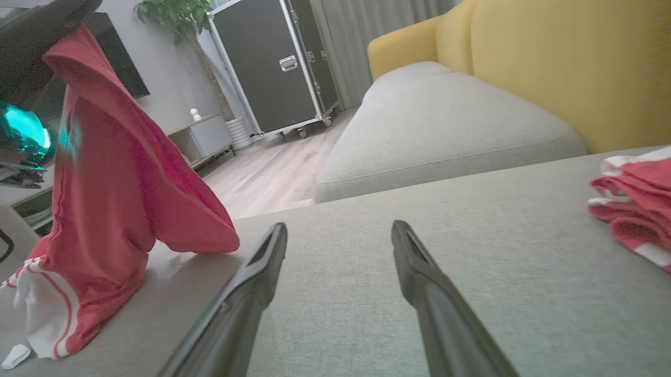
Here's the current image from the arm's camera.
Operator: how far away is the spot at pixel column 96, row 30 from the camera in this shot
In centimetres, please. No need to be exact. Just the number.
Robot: 196
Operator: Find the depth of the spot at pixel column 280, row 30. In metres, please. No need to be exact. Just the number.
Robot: 2.18
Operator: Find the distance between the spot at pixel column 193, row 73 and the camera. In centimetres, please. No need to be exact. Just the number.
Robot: 299
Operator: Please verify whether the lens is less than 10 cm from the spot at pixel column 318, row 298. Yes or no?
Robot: No
